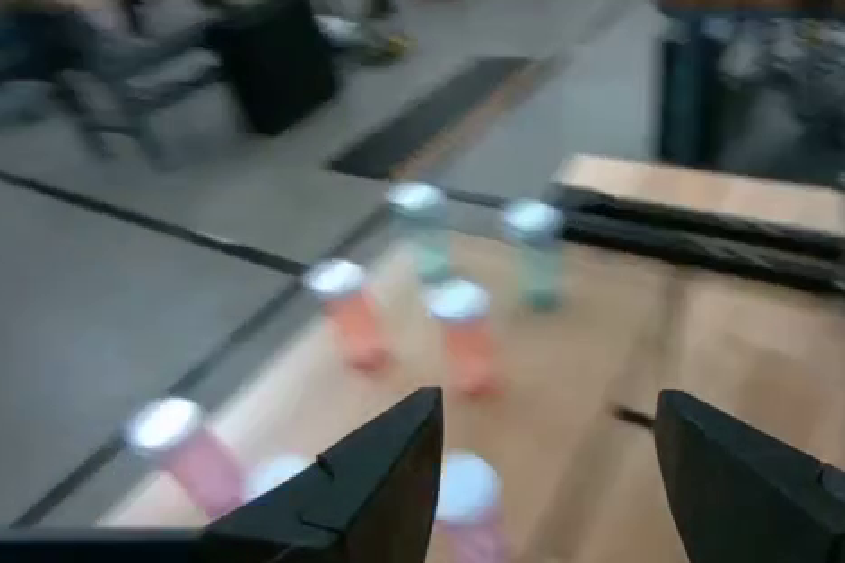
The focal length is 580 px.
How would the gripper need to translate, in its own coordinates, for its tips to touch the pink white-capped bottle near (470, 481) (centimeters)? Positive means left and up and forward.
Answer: [2.4, -7.0, 7.7]
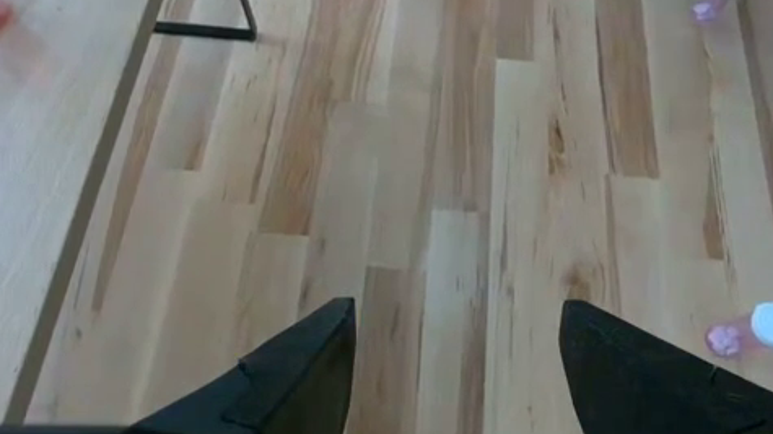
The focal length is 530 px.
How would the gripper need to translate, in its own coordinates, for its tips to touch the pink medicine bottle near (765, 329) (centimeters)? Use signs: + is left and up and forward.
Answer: [-19.7, -10.6, 18.0]
